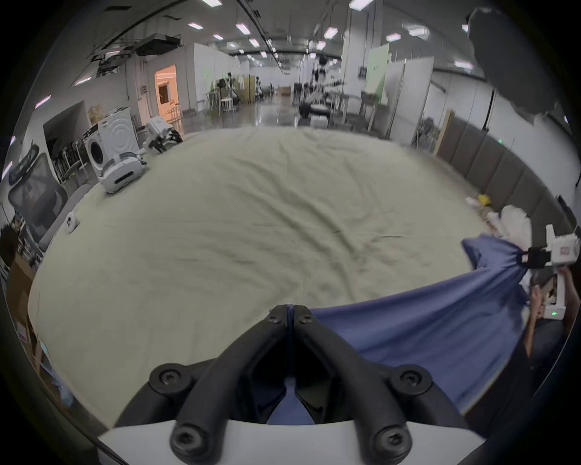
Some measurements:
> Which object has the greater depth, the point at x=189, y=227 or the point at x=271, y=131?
The point at x=271, y=131.
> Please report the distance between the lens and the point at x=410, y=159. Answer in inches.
25.9 inches.
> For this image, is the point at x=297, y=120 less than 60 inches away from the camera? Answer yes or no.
No.
